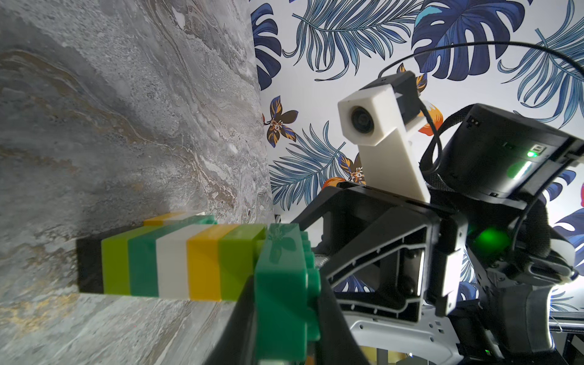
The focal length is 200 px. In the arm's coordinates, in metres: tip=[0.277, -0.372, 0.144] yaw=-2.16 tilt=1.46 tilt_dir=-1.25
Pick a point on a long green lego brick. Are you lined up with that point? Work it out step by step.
Long green lego brick: pixel (286, 276)
Where the gripper would land, going straight down: (61, 286)
Error right in the image ≈ -0.029 m (measured in the arm's xy plane; from this camera angle, the point appears right of the landing spot)
Error up in the image ≈ 0.005 m
Image right, in the arm's axes = (cos(yaw), sin(yaw)) = (cos(-2.16), sin(-2.16)) = (-0.556, -0.831)
Image up, in the arm's axes = (-sin(yaw), cos(yaw)) = (0.831, -0.556)
Move = error right · image right + error up · image up = -0.029 · (-0.556, -0.831) + 0.005 · (0.831, -0.556) = (0.020, 0.021) m
Goal = tip + move = (0.277, -0.372) + (0.020, 0.021) = (0.297, -0.351) m
Length of the move = √(0.020² + 0.021²) = 0.029 m
Lined up (within 0.02 m)? 0.029 ≥ 0.02, so no
